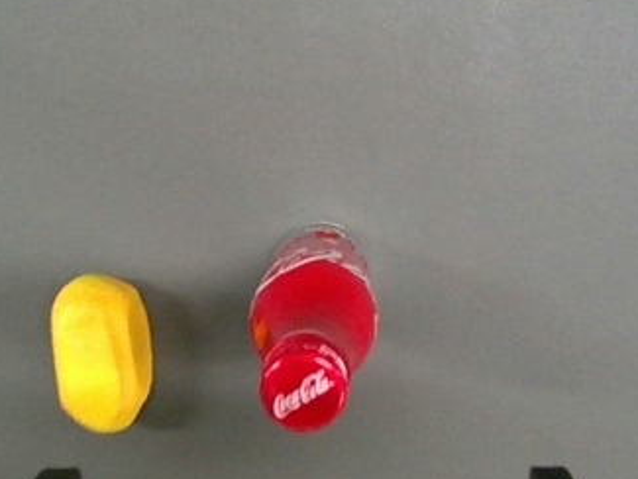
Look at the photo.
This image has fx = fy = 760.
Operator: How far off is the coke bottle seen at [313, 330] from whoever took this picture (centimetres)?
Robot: 24.5 cm.
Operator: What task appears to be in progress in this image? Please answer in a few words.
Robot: Possibly preparing to pick up an object
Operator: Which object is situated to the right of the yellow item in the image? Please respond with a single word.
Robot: Bottle
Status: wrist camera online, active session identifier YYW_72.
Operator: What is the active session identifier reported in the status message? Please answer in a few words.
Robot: YYW_72
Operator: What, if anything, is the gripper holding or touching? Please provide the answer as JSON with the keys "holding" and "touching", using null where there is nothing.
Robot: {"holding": null, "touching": null}
